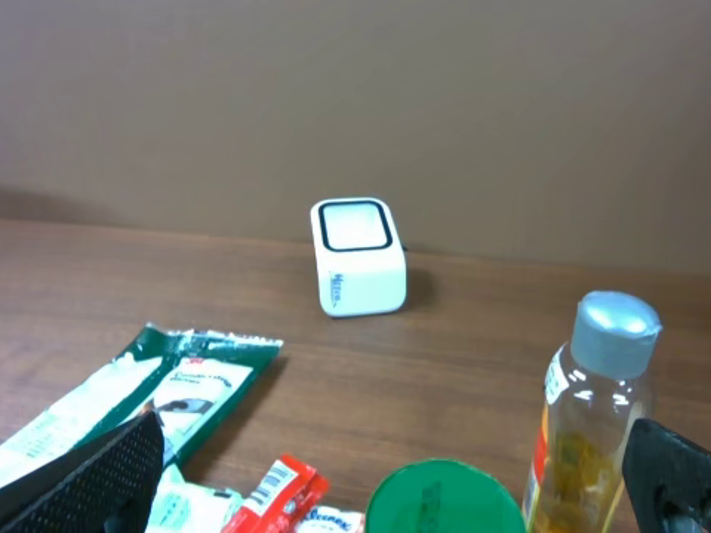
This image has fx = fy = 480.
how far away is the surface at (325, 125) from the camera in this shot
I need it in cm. 58.8 cm
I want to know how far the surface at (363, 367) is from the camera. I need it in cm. 41.5 cm
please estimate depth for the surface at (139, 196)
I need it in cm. 70.1 cm
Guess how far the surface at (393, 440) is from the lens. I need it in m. 0.338 m
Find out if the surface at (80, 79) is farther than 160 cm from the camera No
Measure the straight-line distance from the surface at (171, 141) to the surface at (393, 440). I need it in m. 0.501 m
